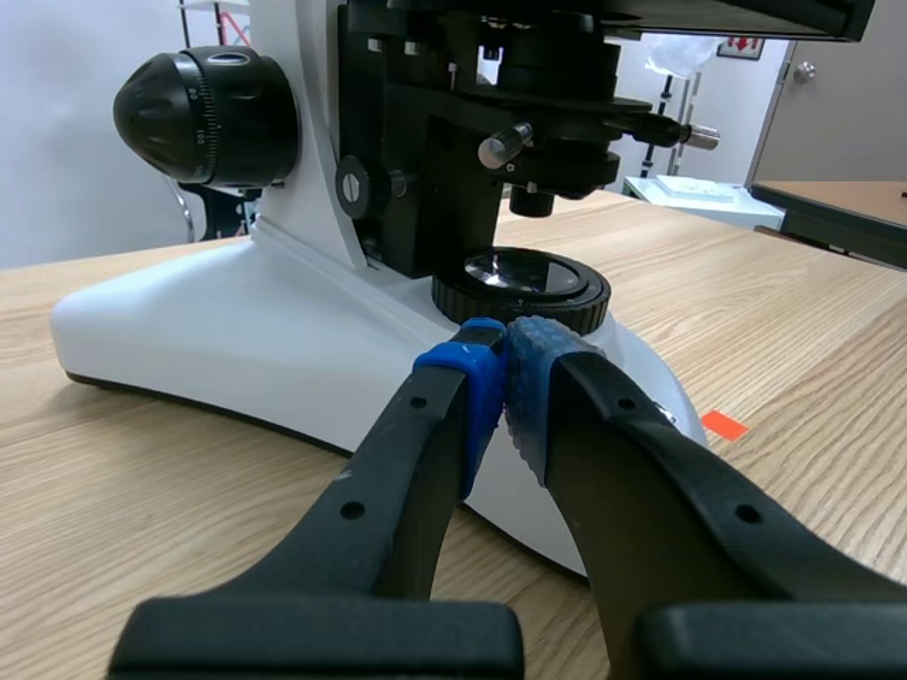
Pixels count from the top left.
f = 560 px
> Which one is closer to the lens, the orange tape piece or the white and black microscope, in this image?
white and black microscope
